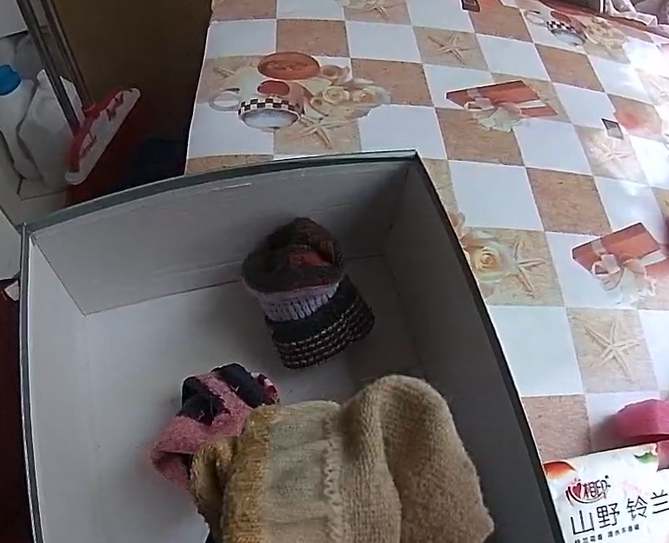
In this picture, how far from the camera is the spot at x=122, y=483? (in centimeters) 26.1cm
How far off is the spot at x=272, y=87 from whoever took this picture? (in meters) 0.432m
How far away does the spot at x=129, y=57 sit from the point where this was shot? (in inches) 34.1in
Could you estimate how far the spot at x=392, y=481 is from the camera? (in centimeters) 8.8cm
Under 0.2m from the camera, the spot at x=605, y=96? no
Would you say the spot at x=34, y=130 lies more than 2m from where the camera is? no
